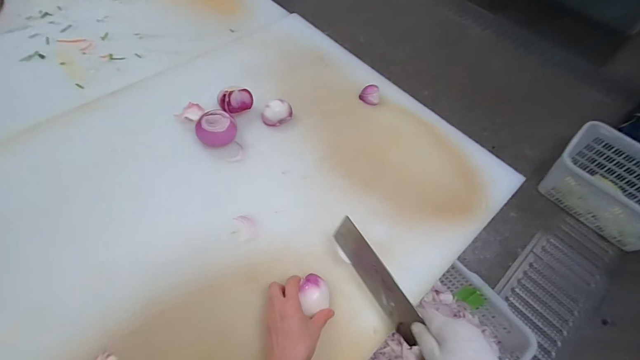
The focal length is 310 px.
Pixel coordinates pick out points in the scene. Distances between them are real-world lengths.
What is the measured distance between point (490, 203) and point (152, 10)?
41.35 inches

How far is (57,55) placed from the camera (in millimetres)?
784

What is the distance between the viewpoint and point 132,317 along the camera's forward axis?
49.7cm

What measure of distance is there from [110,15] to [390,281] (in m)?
1.04

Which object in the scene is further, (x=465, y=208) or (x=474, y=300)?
(x=474, y=300)

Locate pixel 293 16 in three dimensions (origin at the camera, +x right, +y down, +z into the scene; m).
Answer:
(-0.077, -0.475, 0.893)

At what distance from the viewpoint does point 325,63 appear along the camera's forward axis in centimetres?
80.2

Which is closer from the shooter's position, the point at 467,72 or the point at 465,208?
the point at 465,208

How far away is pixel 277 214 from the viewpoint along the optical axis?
1.972 feet

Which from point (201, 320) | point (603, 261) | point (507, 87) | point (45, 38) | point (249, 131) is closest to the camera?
point (201, 320)

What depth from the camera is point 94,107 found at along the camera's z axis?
27.68 inches

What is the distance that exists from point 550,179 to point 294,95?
4.695ft

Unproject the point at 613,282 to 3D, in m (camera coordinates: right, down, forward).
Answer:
(1.290, 0.448, 1.346)

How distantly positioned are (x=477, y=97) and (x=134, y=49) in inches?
67.59

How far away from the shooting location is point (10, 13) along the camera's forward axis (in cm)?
86.9

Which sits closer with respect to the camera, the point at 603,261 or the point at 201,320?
the point at 201,320

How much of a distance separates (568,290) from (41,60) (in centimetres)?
201.2

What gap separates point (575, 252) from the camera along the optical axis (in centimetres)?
142.9

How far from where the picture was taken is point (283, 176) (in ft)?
2.10

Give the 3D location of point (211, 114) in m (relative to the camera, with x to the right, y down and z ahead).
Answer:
(-0.228, -0.137, 0.646)

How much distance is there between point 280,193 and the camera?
0.62 metres

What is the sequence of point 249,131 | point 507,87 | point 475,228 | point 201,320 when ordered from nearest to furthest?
point 201,320
point 475,228
point 249,131
point 507,87

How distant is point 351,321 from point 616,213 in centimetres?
153.3
